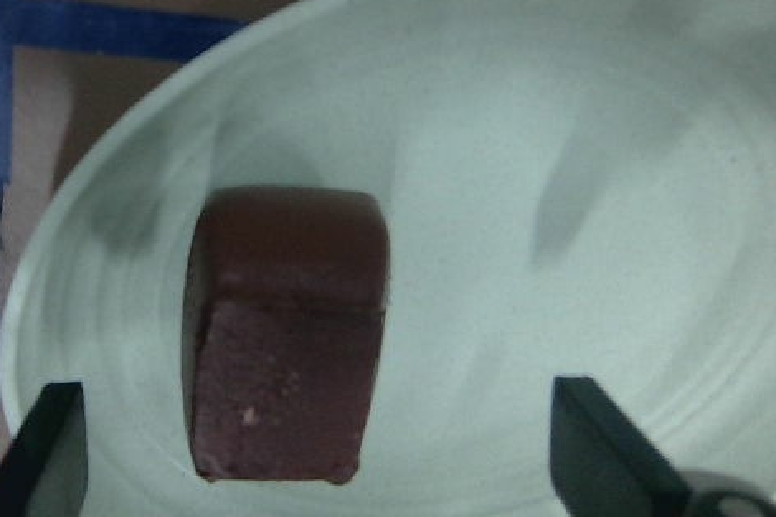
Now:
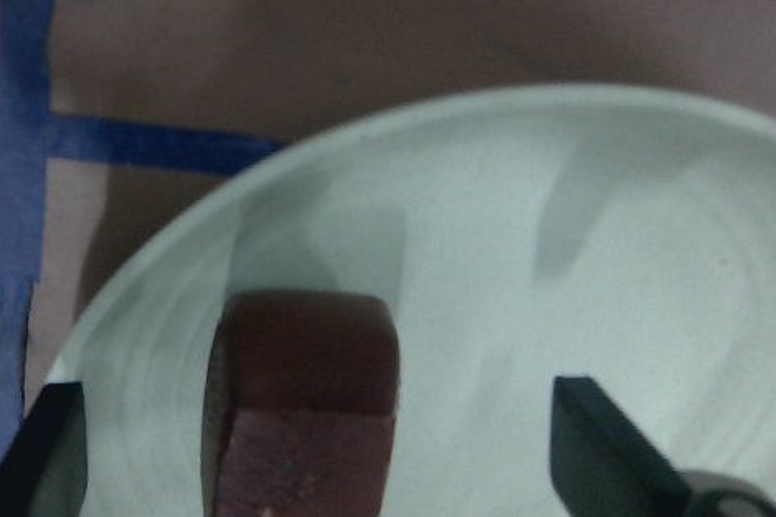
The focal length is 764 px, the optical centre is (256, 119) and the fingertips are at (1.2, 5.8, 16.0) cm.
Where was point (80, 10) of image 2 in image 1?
out of view
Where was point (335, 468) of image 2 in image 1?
[321, 364]
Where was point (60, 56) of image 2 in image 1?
out of view
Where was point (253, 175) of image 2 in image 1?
[229, 48]
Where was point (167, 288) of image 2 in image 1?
[144, 187]
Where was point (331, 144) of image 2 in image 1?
[315, 6]
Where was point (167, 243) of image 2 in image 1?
[134, 128]
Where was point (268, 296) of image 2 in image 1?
[249, 190]
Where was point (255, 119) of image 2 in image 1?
[234, 0]
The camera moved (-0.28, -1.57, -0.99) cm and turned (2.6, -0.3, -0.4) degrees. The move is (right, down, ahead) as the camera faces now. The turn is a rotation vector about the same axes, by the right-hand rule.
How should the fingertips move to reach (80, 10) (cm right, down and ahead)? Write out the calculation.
Match in image 1: out of view, so can't triangulate
Depth by eye ≈ 14.0 cm
Right of the camera = (x − centre x) × depth / focal length = (80 − 256) × 14.0 / 764 = -3.2 cm
Down from the camera = (y − centre y) × depth / focal length = (10 − 119) × 14.0 / 764 = -2.0 cm
Offset = (right, down, depth) − fingertips = (-3.2, -2.0, 14.0) − (1.2, 5.8, 16.0) = (-4.4, -7.8, -2.0) cm
Is that point where the fingertips would close? no
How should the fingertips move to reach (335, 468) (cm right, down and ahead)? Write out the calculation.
Match in image 1: (321, 364)
Lens distortion: small
Corrected for the turn = (321, 364) rotated by (-2.6, 0.3, 0.4) degrees = (324, 403)
Disparity in y = 403 − 468 = -65 px
Pixels from centre = 403 − 119 = 284 px
Depth = (focal length × move down − pixels from centre × move ahead) / disparity = (764 × (-1.57) − 284 × (-0.99)) / (-65) = (-1199.48 − (-281.16)) / (-65) = -918.32 / (-65) = 14.1 cm
Right of the camera = (x − centre x) × depth / focal length = (335 − 256) × 14.1 / 764 = 1.5 cm
Down from the camera = (y − centre y) × depth / focal length = (468 − 119) × 14.1 / 764 = 6.4 cm
Offset = (right, down, depth) − fingertips = (1.5, 6.4, 14.1) − (1.2, 5.8, 16.0) = (0.3, 0.6, -1.9) cm
Is that point where the fingertips would close? yes
